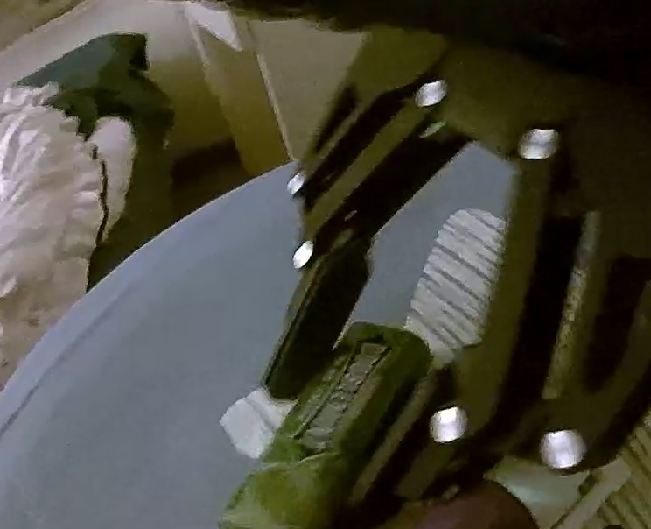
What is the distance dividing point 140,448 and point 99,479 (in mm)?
20

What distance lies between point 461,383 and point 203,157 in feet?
5.67

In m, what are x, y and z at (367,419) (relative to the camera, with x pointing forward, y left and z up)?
(0.144, -0.011, -0.043)

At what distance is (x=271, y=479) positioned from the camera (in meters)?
0.13

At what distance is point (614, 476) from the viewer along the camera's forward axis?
0.12 metres

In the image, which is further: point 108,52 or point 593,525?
point 108,52

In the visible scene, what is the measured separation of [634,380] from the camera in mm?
75

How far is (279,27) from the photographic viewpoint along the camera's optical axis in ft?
1.88

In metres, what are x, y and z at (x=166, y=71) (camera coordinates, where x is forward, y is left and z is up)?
(1.604, 0.511, 0.634)

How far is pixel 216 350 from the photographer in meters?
0.21

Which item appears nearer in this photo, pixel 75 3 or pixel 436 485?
pixel 436 485

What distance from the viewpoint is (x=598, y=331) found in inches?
3.18

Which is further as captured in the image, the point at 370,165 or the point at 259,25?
the point at 259,25

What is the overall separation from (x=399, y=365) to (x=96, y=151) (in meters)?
0.94

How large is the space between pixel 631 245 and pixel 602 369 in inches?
0.85

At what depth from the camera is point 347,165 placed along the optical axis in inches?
6.11

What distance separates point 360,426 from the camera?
5.60 inches

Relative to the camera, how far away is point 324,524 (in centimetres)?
12.2

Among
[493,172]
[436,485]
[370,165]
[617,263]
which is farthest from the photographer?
[493,172]

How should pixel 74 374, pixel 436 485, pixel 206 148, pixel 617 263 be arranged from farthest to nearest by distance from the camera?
pixel 206 148 > pixel 74 374 > pixel 436 485 > pixel 617 263

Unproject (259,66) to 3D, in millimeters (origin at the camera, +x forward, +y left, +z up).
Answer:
(611, 82, 239)

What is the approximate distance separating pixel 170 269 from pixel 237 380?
97 millimetres

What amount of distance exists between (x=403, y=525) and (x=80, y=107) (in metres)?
1.28
